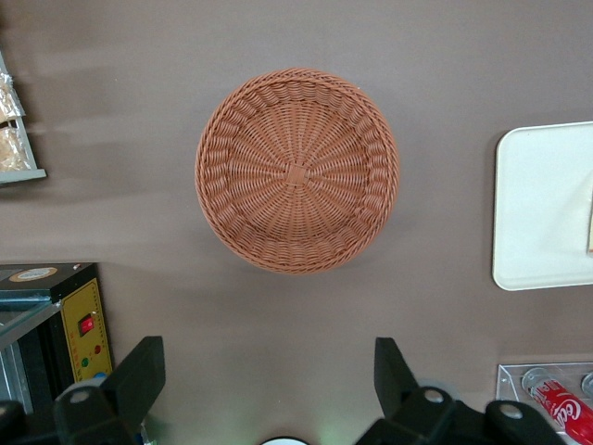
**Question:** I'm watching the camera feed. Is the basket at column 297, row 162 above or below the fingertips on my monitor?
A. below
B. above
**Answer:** B

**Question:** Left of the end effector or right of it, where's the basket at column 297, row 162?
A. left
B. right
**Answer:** B

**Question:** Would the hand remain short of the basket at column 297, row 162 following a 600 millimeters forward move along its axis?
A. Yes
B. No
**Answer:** B

